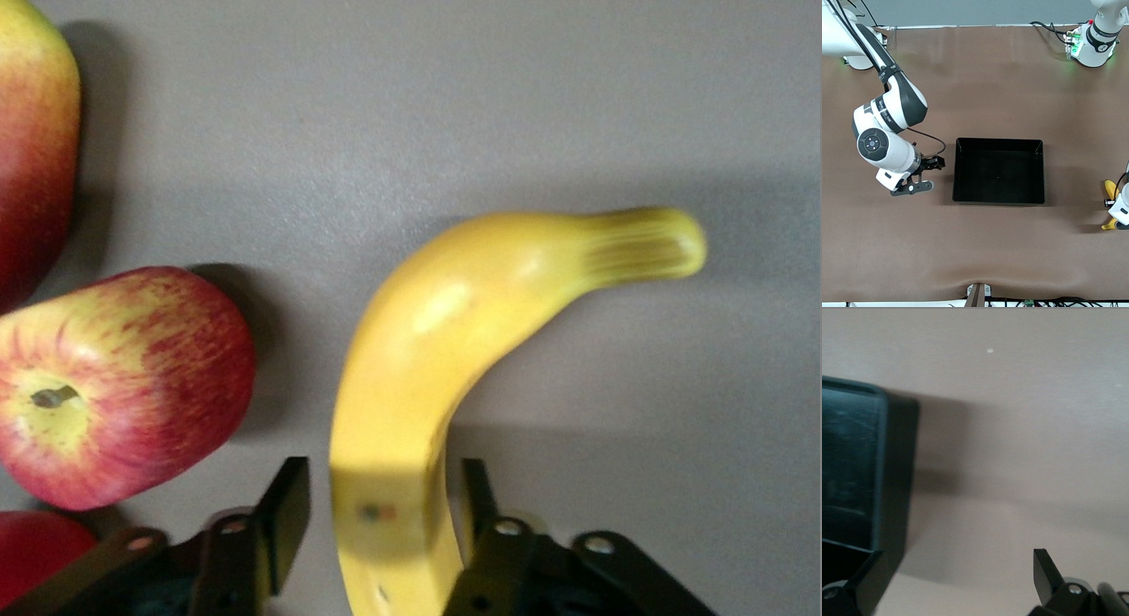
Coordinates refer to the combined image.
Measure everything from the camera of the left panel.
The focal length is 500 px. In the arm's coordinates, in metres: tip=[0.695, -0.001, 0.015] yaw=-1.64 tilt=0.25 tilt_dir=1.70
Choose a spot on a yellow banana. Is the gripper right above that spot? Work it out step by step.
Yellow banana: at (437, 348)
Spot straight below the gripper: (382, 501)
Gap right in the picture: about 0.024 m
Gap up in the picture: about 0.058 m
Picture right, in the arm's axes = (cos(yaw), sin(yaw)) = (cos(-1.64), sin(-1.64)) = (-0.069, -0.998)
Picture up, in the arm's axes = (-sin(yaw), cos(yaw)) = (0.998, -0.069)
Move = gap right * picture right + gap up * picture up = 0.024 * (-0.069, -0.998) + 0.058 * (0.998, -0.069) = (0.056, -0.028) m
Target = tip + move = (0.695, -0.001) + (0.056, -0.028) = (0.751, -0.029) m
Distance to move = sqrt(0.056^2 + (-0.028)^2) = 0.063 m
Lined up (within 0.02 m)? 0.063 >= 0.02, so no
